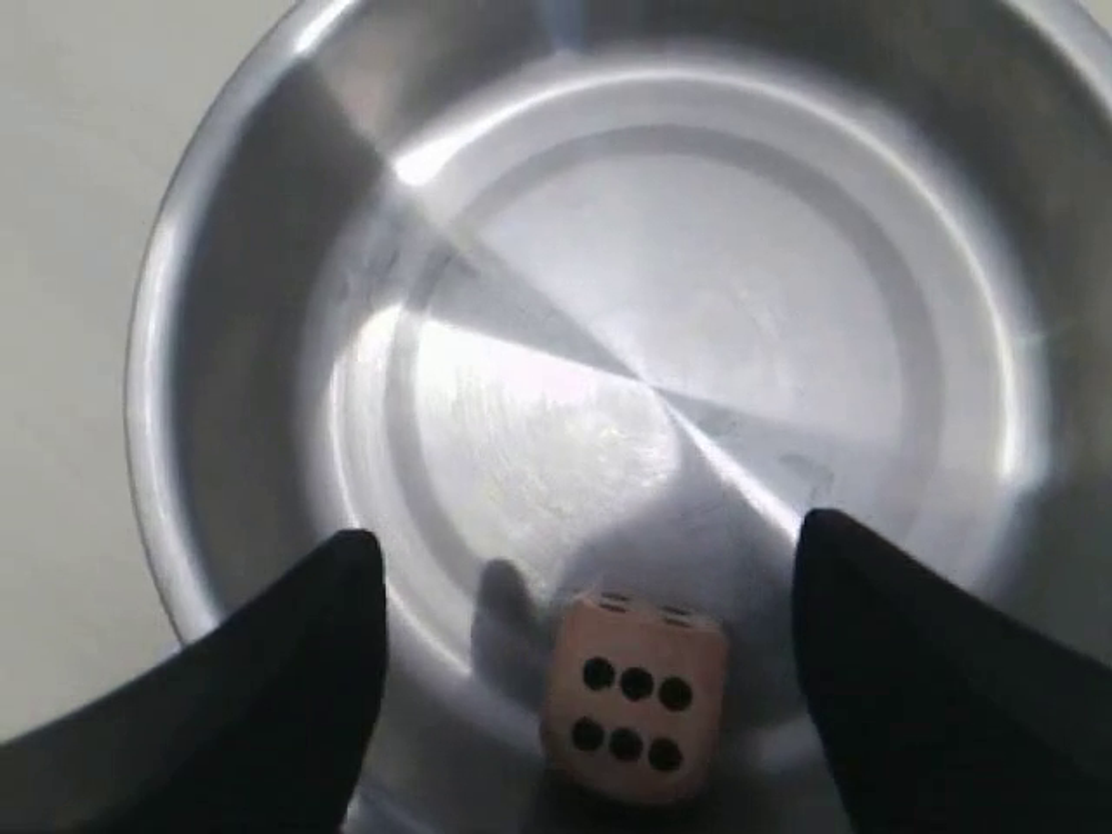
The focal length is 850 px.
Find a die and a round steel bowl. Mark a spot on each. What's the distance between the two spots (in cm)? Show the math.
Die: at (631, 716), depth ≈ 13.8 cm
Round steel bowl: at (558, 294), depth ≈ 18.6 cm
Gap in the image plane ≈ 7.4 cm
Depth gap = 18.6 - 13.8 = 4.8 cm
Total distance = sqrt(gap in the image plane^2 + depth gap^2) = sqrt(7.4^2 + 4.8^2) = 8.8 cm
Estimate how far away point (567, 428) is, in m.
0.18
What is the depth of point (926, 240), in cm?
17.4
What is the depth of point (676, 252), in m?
0.18
